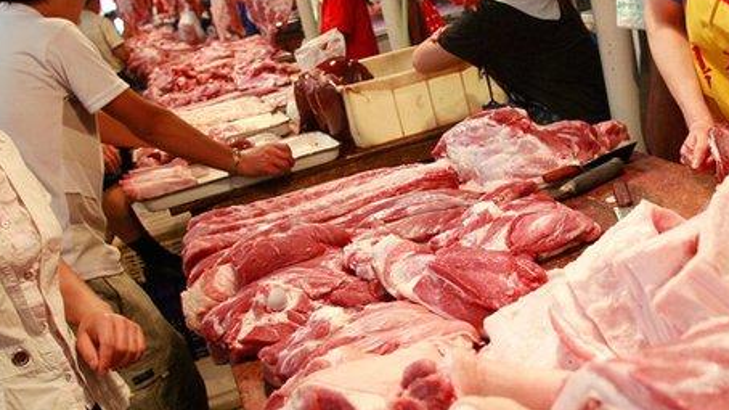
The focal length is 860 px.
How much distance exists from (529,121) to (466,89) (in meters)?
1.09

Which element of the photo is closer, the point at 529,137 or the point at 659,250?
the point at 659,250

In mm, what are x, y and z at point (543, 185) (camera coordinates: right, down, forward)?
(670, -70, 3158)

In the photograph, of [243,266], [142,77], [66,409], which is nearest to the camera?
[66,409]

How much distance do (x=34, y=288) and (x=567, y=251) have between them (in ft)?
4.99

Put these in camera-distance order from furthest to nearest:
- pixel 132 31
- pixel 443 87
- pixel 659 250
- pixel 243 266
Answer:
pixel 132 31
pixel 443 87
pixel 243 266
pixel 659 250

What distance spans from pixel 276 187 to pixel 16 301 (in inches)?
79.4

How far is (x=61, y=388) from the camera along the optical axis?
266 centimetres

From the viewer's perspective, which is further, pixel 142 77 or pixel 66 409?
pixel 142 77

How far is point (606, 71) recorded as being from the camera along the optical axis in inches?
164

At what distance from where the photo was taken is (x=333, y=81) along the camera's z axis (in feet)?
16.2

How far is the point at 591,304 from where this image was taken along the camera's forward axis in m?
1.71

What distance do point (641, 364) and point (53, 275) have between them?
2053 mm

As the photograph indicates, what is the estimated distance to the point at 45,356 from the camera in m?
2.63

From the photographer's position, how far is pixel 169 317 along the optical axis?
20.3ft

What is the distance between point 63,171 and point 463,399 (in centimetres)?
273

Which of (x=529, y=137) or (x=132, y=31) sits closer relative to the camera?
(x=529, y=137)

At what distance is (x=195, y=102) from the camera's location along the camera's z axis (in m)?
8.50

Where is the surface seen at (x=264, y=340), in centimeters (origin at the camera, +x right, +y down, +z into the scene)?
(-28, 39, 267)

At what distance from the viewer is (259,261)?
3137mm

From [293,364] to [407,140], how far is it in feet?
8.04

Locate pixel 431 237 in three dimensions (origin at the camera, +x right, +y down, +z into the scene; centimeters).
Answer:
(24, 11, 306)

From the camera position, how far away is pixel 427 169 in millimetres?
3813
